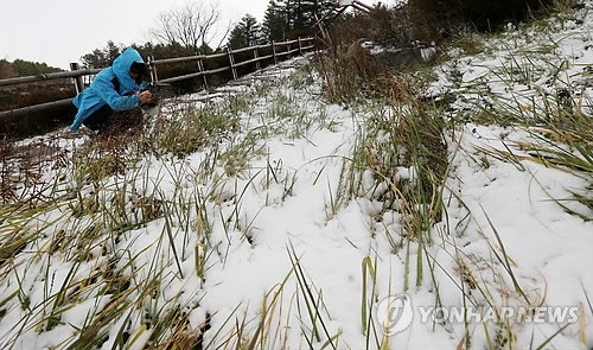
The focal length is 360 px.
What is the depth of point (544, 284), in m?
1.291
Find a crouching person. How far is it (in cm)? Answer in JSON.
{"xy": [114, 94], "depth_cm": 348.2}
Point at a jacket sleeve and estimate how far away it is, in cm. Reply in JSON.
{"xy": [115, 96], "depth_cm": 348.9}
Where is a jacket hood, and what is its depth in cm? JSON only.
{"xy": [125, 68], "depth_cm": 350.6}
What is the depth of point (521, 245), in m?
1.417
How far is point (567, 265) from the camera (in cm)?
130.9
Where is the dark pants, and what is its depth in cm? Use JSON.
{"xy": [113, 119], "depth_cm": 329.7}
